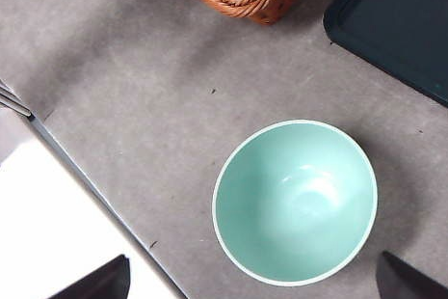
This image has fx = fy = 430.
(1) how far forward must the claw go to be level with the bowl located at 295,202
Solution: around 21.7 centimeters
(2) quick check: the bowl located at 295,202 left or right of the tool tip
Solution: right
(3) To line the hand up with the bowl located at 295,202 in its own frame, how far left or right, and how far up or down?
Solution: right by 3.4 centimeters, then down by 8.8 centimeters
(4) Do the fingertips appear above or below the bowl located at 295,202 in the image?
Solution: below
